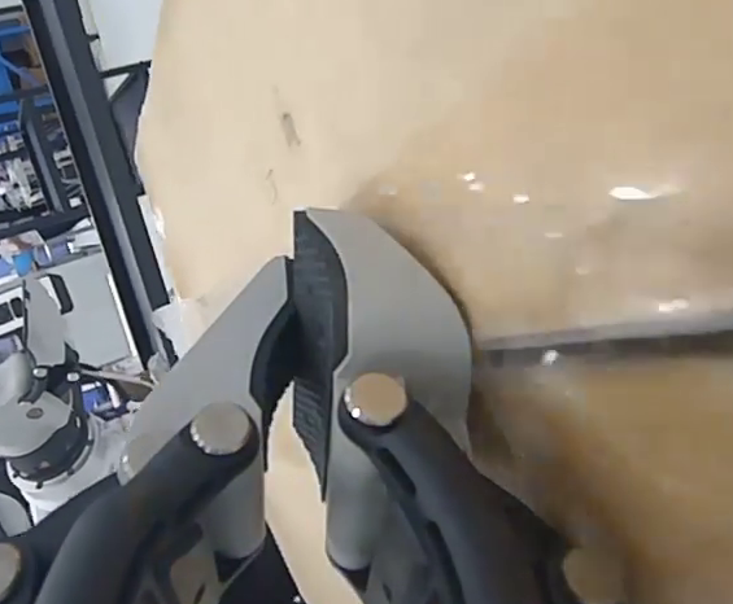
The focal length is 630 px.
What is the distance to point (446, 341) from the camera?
96mm

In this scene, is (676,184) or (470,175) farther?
(470,175)

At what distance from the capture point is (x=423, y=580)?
7.8 centimetres

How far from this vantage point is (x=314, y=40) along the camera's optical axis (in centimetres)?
11.1

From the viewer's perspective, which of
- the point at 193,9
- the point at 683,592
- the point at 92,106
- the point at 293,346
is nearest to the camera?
the point at 683,592

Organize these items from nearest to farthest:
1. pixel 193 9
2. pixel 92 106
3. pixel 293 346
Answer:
pixel 293 346
pixel 193 9
pixel 92 106

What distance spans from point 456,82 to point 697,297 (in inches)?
1.58

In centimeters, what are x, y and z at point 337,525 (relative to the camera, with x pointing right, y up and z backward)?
(-0.4, -3.3, -9.3)

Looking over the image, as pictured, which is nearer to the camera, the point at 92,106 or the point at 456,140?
the point at 456,140

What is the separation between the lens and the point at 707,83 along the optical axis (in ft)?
0.181

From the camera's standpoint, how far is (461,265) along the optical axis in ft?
0.319

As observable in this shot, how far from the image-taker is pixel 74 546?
2.73 inches

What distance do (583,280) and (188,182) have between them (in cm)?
17.5

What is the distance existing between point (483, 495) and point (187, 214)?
19.1 centimetres

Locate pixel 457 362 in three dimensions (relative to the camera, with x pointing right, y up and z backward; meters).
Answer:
(0.013, -0.010, -0.097)

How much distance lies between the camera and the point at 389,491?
8.3 centimetres

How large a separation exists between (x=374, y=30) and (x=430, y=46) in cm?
1.4

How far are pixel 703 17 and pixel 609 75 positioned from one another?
12 millimetres

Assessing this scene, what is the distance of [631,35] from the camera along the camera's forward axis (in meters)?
0.060

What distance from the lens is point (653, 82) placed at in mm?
60

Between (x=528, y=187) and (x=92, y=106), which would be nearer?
(x=528, y=187)

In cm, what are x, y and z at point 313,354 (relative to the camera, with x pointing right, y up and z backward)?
(-0.9, -1.0, -11.0)

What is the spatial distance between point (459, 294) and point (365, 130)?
3.3 cm
